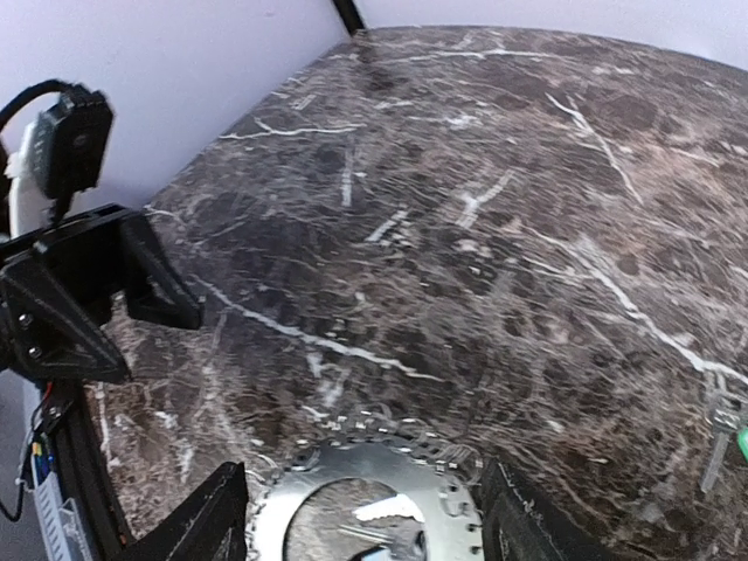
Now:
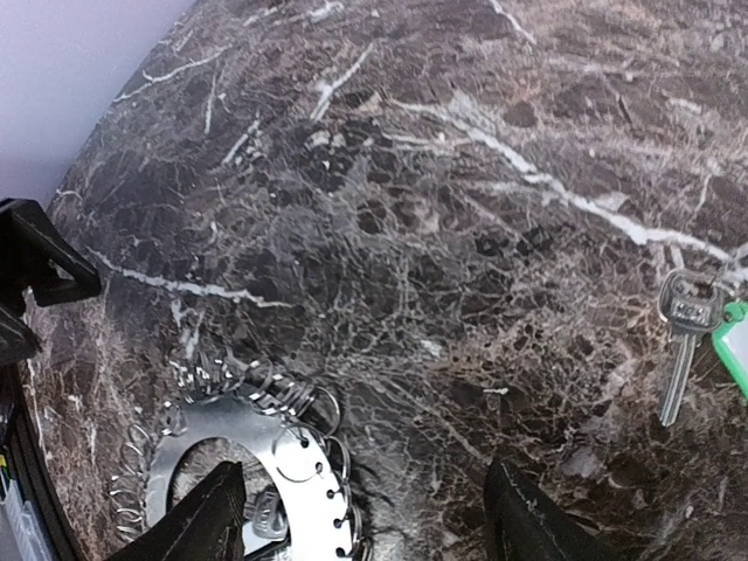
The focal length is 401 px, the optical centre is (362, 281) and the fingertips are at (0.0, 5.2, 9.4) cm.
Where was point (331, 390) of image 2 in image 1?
[475, 450]
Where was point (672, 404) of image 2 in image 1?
[708, 477]
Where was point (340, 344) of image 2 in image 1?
[484, 416]
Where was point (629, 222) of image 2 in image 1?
[693, 355]
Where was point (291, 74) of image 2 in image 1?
[435, 176]
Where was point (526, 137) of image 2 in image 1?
[631, 282]
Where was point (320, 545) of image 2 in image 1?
out of view
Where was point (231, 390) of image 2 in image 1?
[382, 441]
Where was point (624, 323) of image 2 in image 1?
[683, 422]
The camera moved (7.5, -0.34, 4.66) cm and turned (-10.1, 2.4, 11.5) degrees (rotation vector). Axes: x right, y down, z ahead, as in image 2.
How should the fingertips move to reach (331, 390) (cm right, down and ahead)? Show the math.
Match in image 1: (475, 450)
Lens distortion: too large to triangulate
Depth ≈ 15.8 cm
Right of the camera = (x - centre x) * depth / focal length = (331 - 362) * 15.8 / 401 = -1.2 cm
Down from the camera = (y - centre y) * depth / focal length = (390 - 281) * 15.8 / 401 = 4.3 cm
From the fingertips = (right, down, depth) - fingertips = (-1.2, 4.3, 15.8) - (0.0, 5.2, 9.4) = (-1.2, -0.9, 6.4) cm
Is that point where the fingertips would close? no
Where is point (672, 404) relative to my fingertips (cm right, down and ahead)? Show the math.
Match in image 1: (708, 477)
Lens distortion: too large to triangulate
Depth ≈ 9.9 cm
Right of the camera ≈ 10.1 cm
Down from the camera ≈ 4.0 cm
From the fingertips = (right, down, depth) - fingertips = (10.1, 4.0, 9.9) - (0.0, 5.2, 9.4) = (10.1, -1.2, 0.5) cm
Is that point where the fingertips would close? no
